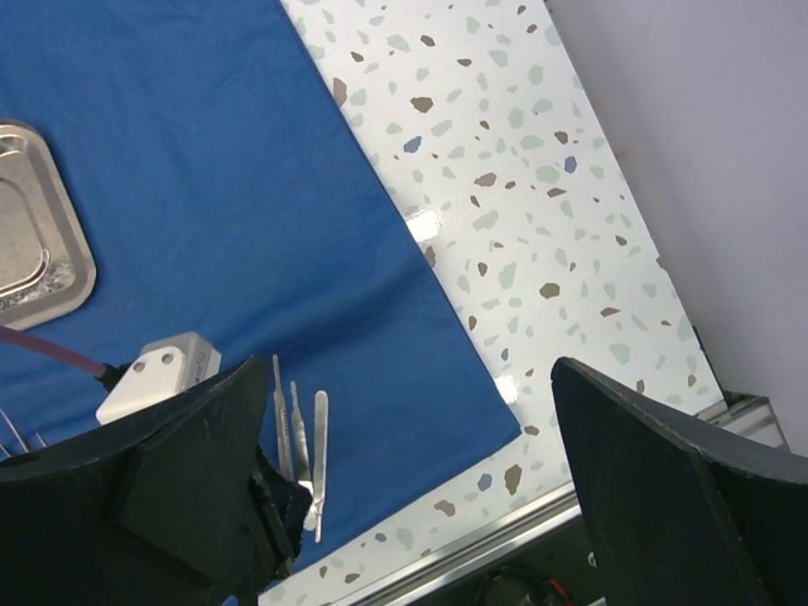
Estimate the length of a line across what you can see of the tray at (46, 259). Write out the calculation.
Real size ≈ 13.9 cm
Edges: (47, 150), (47, 320)
Size in the image = 320 - 150 = 170 px
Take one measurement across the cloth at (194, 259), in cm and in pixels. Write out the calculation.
Real size ≈ 29.7 cm
Edges: (53, 339), (366, 162)
Size in the image = √((366 - 53)² + (339 - 162)²) = 360 px
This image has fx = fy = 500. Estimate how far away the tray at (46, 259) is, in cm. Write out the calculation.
Depth = focal length · real size / size in the image = 500 · 13.9 / 170 = 40.9 cm
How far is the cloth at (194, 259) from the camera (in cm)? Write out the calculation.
Depth = focal length · real size / size in the image = 500 · 29.7 / 360 = 41.2 cm
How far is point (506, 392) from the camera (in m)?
0.442
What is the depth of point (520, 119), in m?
0.451
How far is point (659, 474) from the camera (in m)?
0.085
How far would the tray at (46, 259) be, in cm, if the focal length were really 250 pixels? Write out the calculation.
Depth = focal length · real size / size in the image = 250 · 13.9 / 170 = 20.4 cm
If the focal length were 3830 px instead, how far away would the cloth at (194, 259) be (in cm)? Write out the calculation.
Depth = focal length · real size / size in the image = 3830 · 29.7 / 360 = 316.0 cm
